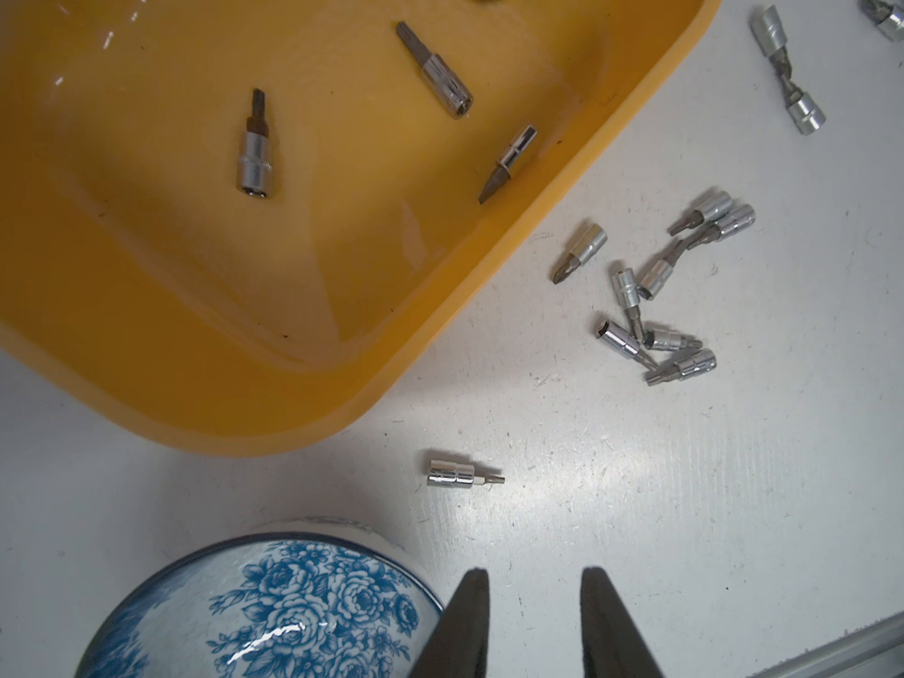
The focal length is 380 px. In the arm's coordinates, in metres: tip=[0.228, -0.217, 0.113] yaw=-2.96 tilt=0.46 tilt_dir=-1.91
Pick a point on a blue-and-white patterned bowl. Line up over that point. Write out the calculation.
Blue-and-white patterned bowl: pixel (271, 604)
Where the gripper would land: (454, 444)
Offset right in the image ≈ -0.081 m
Offset up in the image ≈ -0.055 m
Image right, in the arm's axes = (cos(yaw), sin(yaw)) = (cos(-2.96), sin(-2.96)) = (-0.984, -0.181)
Image up, in the arm's axes = (-sin(yaw), cos(yaw)) = (0.181, -0.984)
Move = offset right × image right + offset up × image up = -0.081 × (-0.984, -0.181) + (-0.055) × (0.181, -0.984) = (0.070, 0.069) m
Goal = tip + move = (0.228, -0.217) + (0.070, 0.069) = (0.298, -0.148) m
Distance to move = √(0.070² + 0.069²) = 0.098 m
Lined up before moving (within 0.02 m)? 0.098 ≥ 0.02, so no
